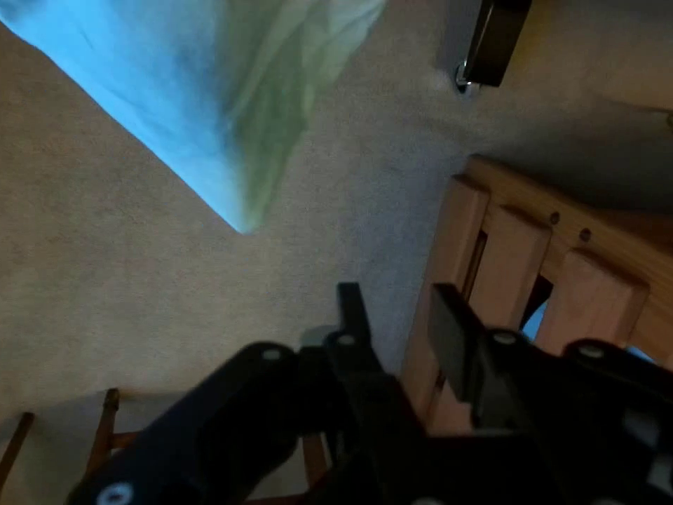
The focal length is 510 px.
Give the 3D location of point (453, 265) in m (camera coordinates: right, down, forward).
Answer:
(0.246, 0.027, 1.101)

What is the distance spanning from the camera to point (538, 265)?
88.0 centimetres

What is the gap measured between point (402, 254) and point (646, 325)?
0.579 metres

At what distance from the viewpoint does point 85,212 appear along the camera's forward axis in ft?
3.253

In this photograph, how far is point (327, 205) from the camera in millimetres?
1108

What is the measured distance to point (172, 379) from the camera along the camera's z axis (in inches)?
46.77

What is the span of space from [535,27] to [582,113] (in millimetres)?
228

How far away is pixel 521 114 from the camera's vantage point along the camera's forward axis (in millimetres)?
1132

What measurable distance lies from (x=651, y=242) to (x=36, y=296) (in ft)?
3.579

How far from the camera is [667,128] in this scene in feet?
4.035

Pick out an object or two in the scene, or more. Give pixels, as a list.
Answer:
- cloth (191,104)

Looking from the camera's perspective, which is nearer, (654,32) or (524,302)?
(524,302)

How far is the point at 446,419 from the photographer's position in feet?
3.590

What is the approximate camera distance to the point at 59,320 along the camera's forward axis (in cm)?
106.7

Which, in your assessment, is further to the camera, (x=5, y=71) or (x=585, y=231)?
(x=5, y=71)

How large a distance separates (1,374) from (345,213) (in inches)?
32.69

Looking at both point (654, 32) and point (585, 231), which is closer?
point (585, 231)

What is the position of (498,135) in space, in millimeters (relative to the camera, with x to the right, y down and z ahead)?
(350, -253, 1139)
